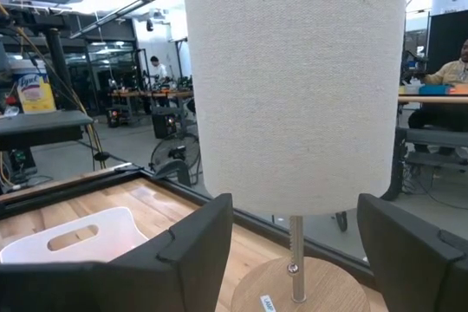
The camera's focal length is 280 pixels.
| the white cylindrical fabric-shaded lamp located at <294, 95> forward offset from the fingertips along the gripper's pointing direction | 84 millimetres. |
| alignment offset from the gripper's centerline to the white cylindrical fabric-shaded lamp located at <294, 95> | Right: 3 millimetres / up: 30 millimetres. |
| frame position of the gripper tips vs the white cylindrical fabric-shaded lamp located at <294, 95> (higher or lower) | Lower. |
